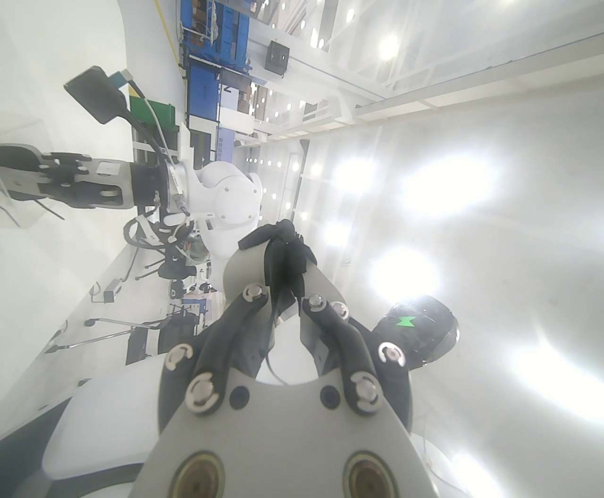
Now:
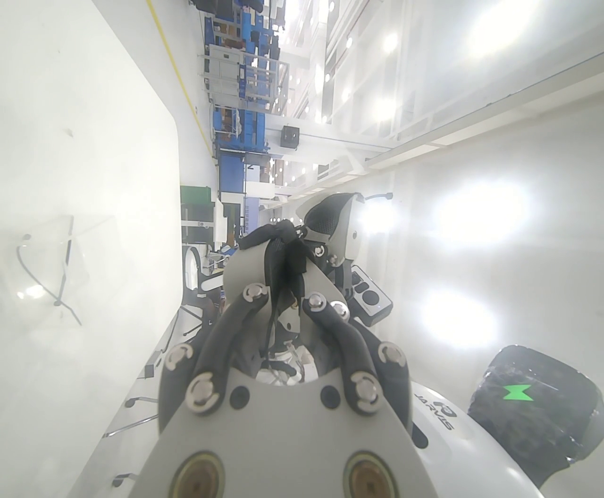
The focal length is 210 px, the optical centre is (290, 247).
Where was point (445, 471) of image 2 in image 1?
hidden
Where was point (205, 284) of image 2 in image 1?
[168, 219]
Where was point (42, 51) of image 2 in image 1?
out of view
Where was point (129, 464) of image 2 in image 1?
[93, 372]
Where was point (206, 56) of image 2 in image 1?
out of view
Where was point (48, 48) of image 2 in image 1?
out of view
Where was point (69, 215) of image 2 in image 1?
out of view
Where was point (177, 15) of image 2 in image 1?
out of view
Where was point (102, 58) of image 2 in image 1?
out of view
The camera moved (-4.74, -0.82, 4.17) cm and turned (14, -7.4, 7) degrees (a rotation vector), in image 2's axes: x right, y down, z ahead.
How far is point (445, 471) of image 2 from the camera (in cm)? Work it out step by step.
In image 1: hidden, so can't triangulate
Estimated depth ~ 30.1 cm
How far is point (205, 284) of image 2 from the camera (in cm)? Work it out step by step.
In image 1: (168, 219)
Lens distortion: small
Corrected for the turn = (168, 219) rotated by (-14, 7.4, -7) degrees = (202, 283)
Shift in x = 202 - 205 = -3 px, too small to triangulate
Estimated depth ~ 278.3 cm
